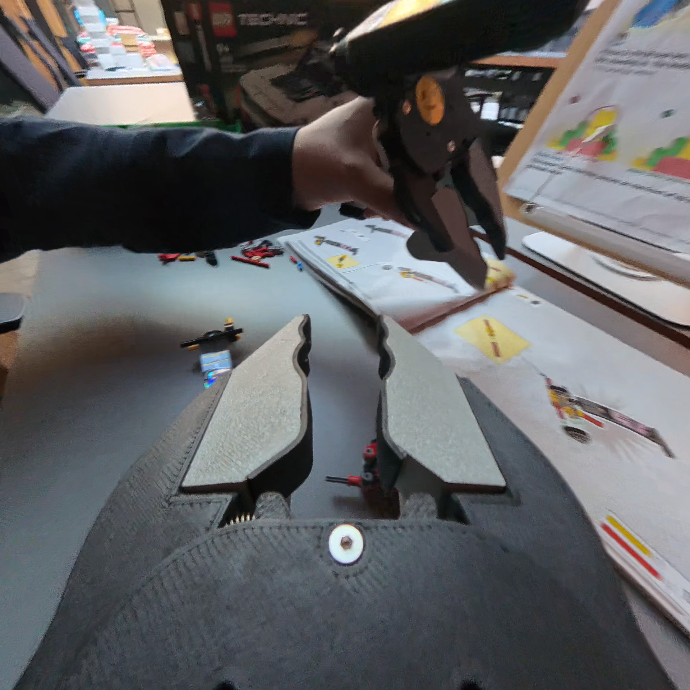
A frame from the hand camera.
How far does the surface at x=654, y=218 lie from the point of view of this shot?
Around 27.6 cm
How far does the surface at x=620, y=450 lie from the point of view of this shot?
Around 21.4 cm
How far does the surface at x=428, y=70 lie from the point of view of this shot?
Around 14.9 cm
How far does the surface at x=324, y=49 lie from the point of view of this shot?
Around 52.5 cm
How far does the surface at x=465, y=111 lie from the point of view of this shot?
Around 19.8 cm
